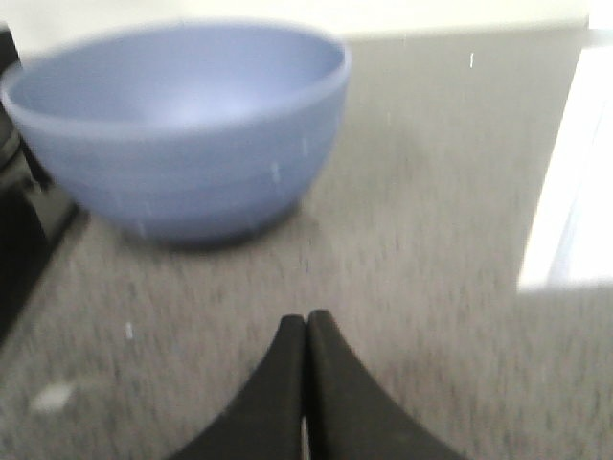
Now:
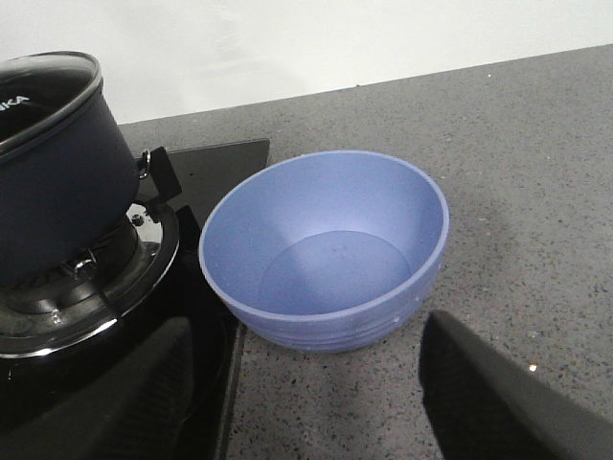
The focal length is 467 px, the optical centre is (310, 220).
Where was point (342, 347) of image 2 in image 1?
[197, 217]
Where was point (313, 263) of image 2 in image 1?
hidden
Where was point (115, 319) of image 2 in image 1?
out of view
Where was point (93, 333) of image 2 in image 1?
out of view
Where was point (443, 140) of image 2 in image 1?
[355, 87]
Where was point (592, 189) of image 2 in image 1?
[508, 124]
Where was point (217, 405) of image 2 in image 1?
[11, 315]
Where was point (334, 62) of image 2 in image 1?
[245, 18]
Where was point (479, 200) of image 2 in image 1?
[390, 130]
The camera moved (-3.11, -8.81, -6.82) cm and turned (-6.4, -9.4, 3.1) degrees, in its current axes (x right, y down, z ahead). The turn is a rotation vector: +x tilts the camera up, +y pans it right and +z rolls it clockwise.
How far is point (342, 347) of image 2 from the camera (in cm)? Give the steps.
In image 1: (197, 217)
Lens distortion: small
Corrected for the turn = (197, 217) rotated by (6.4, 9.4, -3.1) degrees = (274, 169)
Parallax in y = 169 - 347 = -178 px
Pixels from centre = 169 - 220 = -51 px
Depth = (focal length × move down - pixels from centre × move ahead) / parallax = (467 × (-8.81) - (-51) × (-6.82)) / (-178) = (-4114.27 - 347.82) / (-178) = -4462.09 / (-178) = 25.1 cm
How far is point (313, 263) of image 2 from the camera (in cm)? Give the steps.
In image 1: hidden, so can't triangulate
Estimated depth ≈ 34.1 cm
